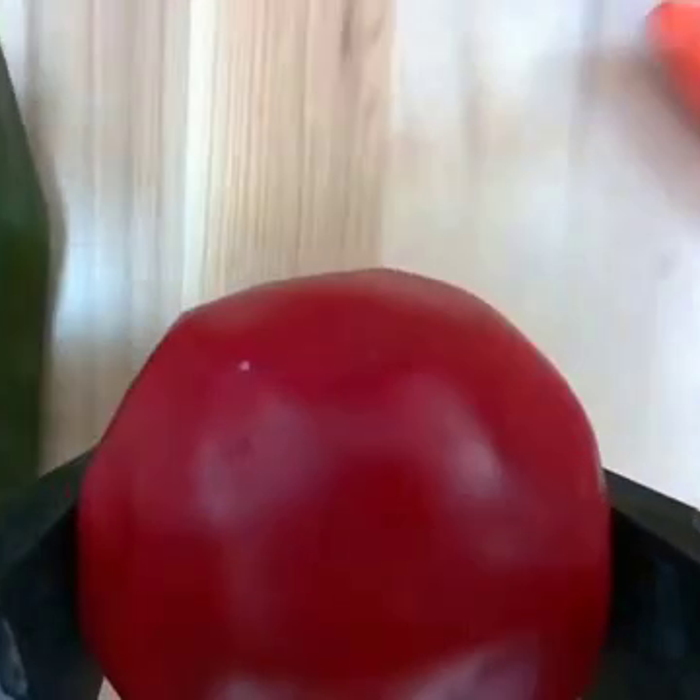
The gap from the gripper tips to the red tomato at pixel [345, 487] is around 4.7 cm.
